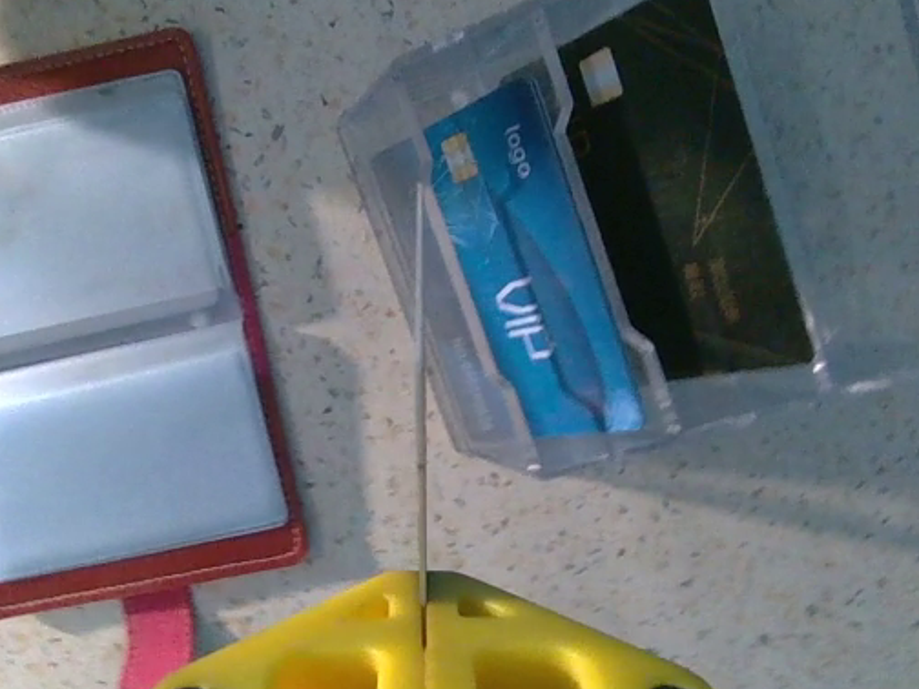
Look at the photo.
To set a cup at the far right of the pair in the image, next to which object should it go, the blue card seen at <529, 285> or the dark card seen at <688, 208>?
=> the dark card
To correct an aim that landed on the dark card seen at <688, 208> when the blue card seen at <529, 285> was the target, which way in the image should it move, right or left?
=> left
